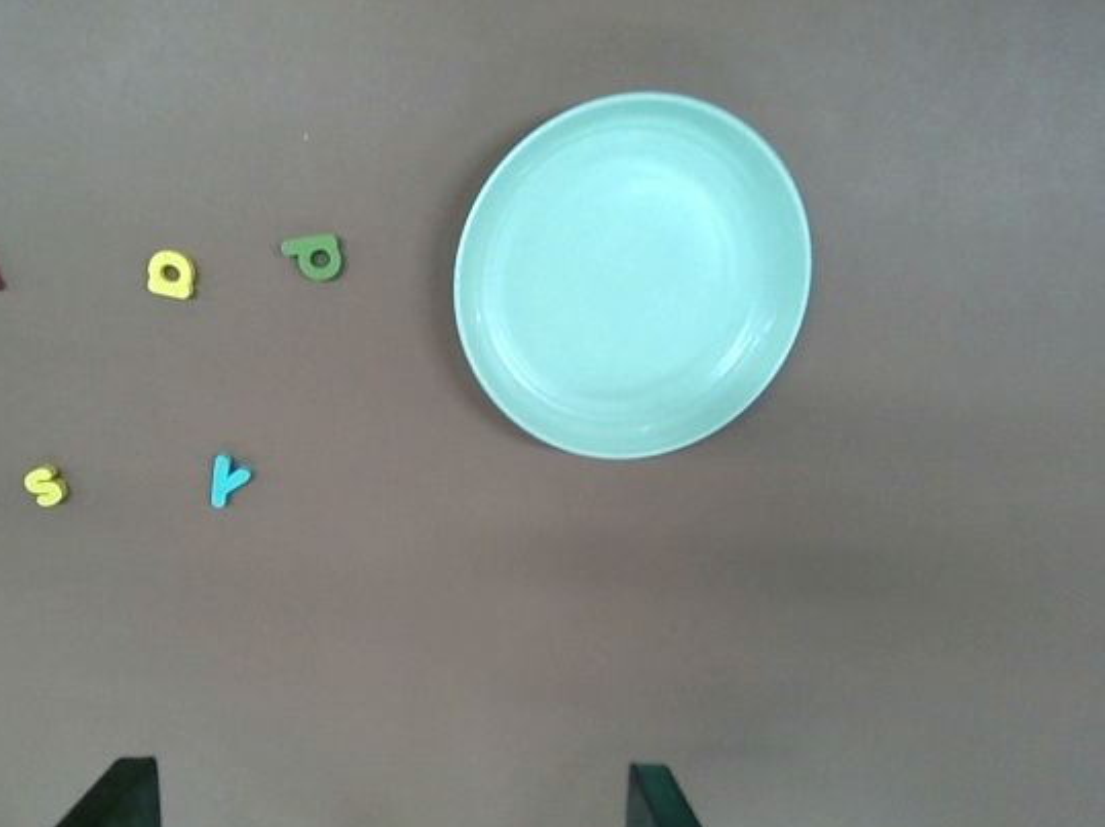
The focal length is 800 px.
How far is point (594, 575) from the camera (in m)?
0.531
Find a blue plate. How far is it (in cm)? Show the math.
Location: (633, 282)
Endpoints: (632, 95), (632, 456)
Apparent size = 456 − 95 = 361 px
Real size ≈ 19.8 cm
Depth = focal length × real size ÷ apparent size = 800 × 19.8 ÷ 361 = 43.9 cm
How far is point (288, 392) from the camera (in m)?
0.488
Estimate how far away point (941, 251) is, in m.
0.458
